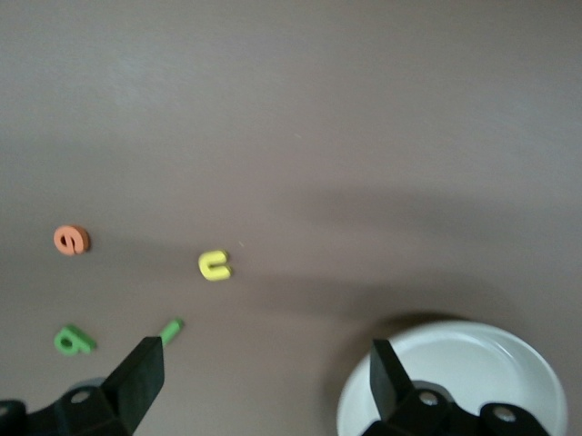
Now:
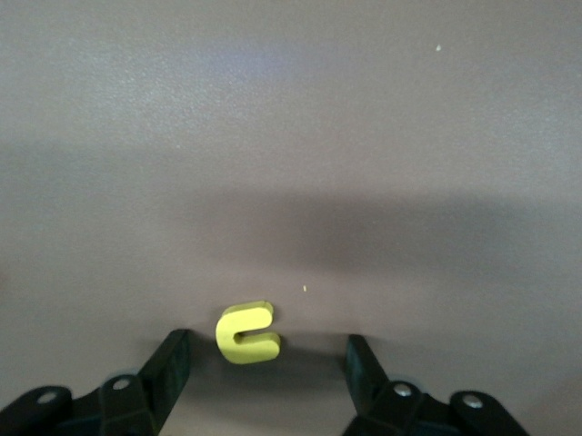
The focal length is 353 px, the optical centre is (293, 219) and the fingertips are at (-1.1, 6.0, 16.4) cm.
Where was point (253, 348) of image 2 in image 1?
[217, 273]
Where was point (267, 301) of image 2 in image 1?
[224, 250]
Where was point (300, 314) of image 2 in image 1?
[240, 258]
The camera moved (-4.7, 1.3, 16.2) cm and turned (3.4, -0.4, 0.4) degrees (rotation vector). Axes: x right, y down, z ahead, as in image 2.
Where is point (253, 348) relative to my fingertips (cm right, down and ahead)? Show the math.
In image 1: (217, 273)
Lens distortion: small
Without the rotation = (217, 273) rotated by (-3.4, 0.4, -0.4) degrees = (219, 295)
Shift in y = 295 − 348 = -53 px
Pixels from centre = 295 − 219 = 76 px
Depth = (focal length × move down − pixels from centre × move ahead) / shift = (353 × 1.3 − 76 × 16.2) / (-53) = (458.9 − 1231.2) / (-53) = -772.3 / (-53) = 14.6 cm
Right of the camera = (x − centre x) × depth / focal length = (253 − 293) × 14.6 / 353 = -1.7 cm
Down from the camera = (y − centre y) × depth / focal length = (348 − 219) × 14.6 / 353 = 5.3 cm
Offset = (right, down, depth) − fingertips = (-1.7, 5.3, 14.6) − (-1.1, 6.0, 16.4) = (-0.6, -0.7, -1.8) cm
If I closed now, would that point be between the fingertips? yes
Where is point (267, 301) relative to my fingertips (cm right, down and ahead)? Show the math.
In image 1: (224, 250)
Lens distortion: small
Without the rotation = (224, 250) rotated by (-3.4, 0.4, -0.4) degrees = (226, 272)
Shift in x = 226 − 267 = -41 px
Pixels from centre = 226 − 293 = -67 px
Depth = (focal length × move right − pixels from centre × move ahead) / shift = (353 × (-4.7) − (-67) × 16.2) / (-41) = (-1659.1 − (-1085.4)) / (-41) = -573.7 / (-41) = 14.0 cm
Right of the camera = (x − centre x) × depth / focal length = (267 − 293) × 14.0 / 353 = -1.0 cm
Down from the camera = (y − centre y) × depth / focal length = (301 − 219) × 14.0 / 353 = 3.3 cm
Offset = (right, down, depth) − fingertips = (-1.0, 3.3, 14.0) − (-1.1, 6.0, 16.4) = (0.1, -2.7, -2.4) cm
If I closed now, would that point be between the fingertips? no
